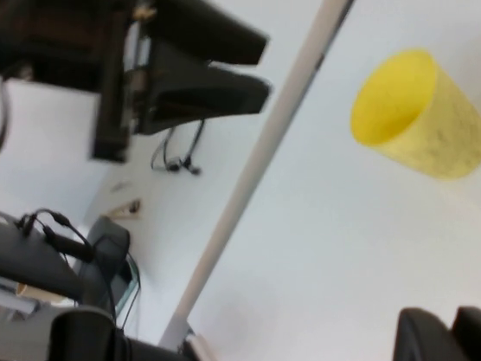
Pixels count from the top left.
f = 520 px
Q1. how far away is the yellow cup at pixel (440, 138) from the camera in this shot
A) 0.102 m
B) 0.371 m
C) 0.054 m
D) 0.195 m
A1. B) 0.371 m

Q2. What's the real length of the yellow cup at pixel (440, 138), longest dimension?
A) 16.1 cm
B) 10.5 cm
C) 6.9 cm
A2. B) 10.5 cm

